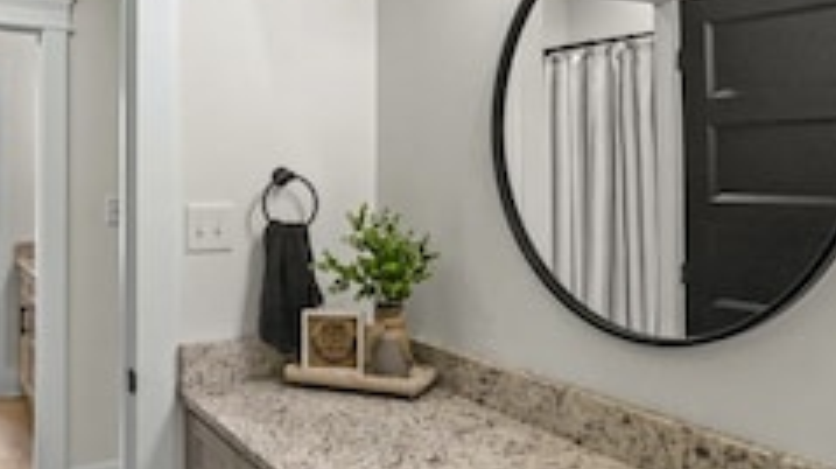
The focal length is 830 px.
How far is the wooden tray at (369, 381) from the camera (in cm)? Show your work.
Endpoints: (282, 380), (436, 382)
Physical span ≈ 36.5 cm
Span in the image = √((436 - 282)² + (382 - 380)²) = 154 px
Depth = focal length × physical span / span in the image = 830 × 36.5 / 154 = 196.7 cm
